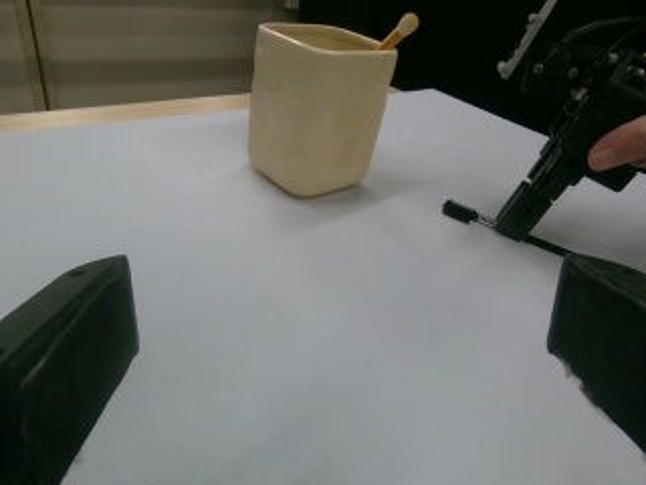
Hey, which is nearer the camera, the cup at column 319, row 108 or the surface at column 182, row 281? The surface at column 182, row 281 is in front.
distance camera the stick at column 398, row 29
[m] It's roughly 0.308 m from the lens.
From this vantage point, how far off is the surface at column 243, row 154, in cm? Roughly 38.7 cm.
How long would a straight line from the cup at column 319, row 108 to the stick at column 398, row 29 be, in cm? The distance is about 8.2 cm.
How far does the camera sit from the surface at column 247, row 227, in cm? That's 29.7 cm.
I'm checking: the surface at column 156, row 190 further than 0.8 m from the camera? No.
